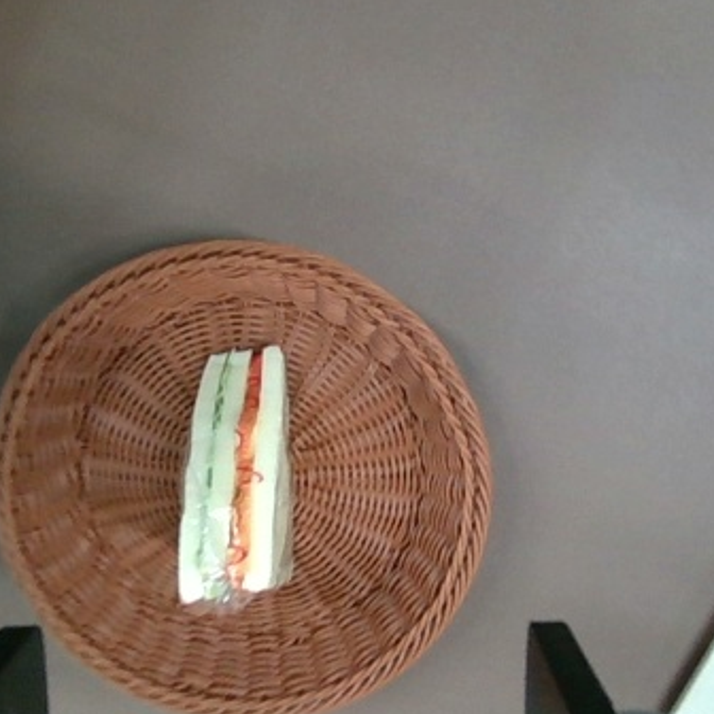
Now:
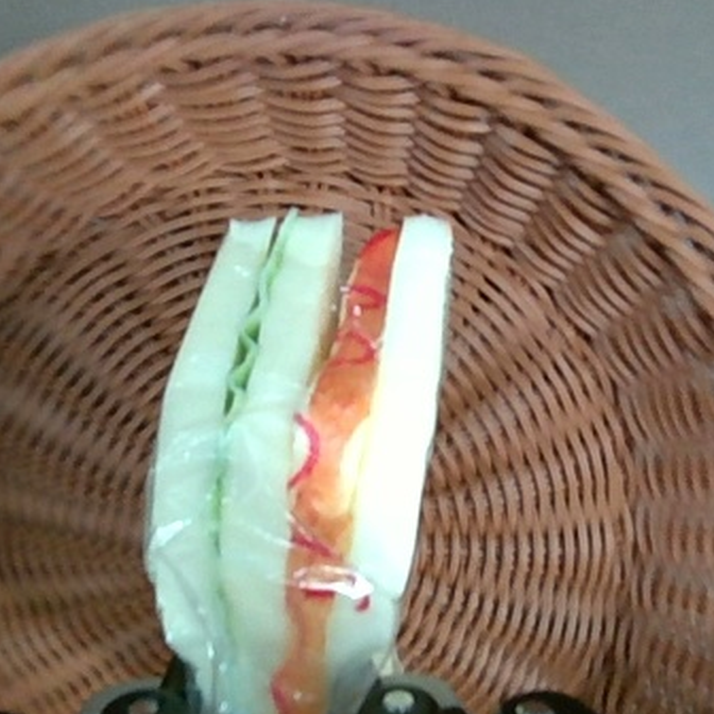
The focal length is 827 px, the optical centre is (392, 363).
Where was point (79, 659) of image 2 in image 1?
[154, 542]
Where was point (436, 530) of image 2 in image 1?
[323, 466]
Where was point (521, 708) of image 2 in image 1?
on the gripper
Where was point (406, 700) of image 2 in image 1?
on the gripper
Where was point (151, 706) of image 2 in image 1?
on the gripper
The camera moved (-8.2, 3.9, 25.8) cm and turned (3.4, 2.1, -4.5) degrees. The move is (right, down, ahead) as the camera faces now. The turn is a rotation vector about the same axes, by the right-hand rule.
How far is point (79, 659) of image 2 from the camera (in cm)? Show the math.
In image 1: (154, 542)
Lens distortion: small
Without the rotation = (154, 542) rotated by (-3.4, -2.1, 4.5) degrees = (101, 575)
Parallax in y = 575 − 659 = -84 px
Pixels from centre = 575 − 363 = 212 px
Depth = (focal length × move down − pixels from centre × move ahead) ÷ parallax = (827 × 3.9 − 212 × 25.8) ÷ (-84) = (3225.3 − 5469.6) ÷ (-84) = -2244.3 ÷ (-84) = 26.7 cm
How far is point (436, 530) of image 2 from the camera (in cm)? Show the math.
In image 1: (323, 466)
Lens distortion: small
Without the rotation = (323, 466) rotated by (-3.4, -2.1, 4.5) degrees = (282, 510)
Parallax in x = 282 − 436 = -154 px
Pixels from centre = 282 − 392 = -110 px
Depth = (focal length × move right − pixels from centre × move ahead) ÷ parallax = (827 × (-8.2) − (-110) × 25.8) ÷ (-154) = (-6781.4 − (-2838)) ÷ (-154) = -3943.4 ÷ (-154) = 25.6 cm
